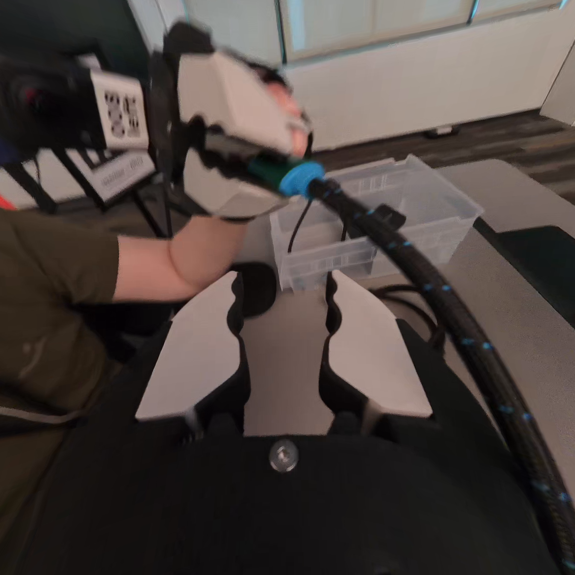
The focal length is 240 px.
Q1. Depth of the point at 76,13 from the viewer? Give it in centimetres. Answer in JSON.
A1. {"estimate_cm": 87.0}

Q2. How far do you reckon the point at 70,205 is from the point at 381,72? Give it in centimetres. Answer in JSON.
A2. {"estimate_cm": 337.7}

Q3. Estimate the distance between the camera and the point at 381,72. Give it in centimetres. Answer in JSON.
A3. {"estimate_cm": 217.4}

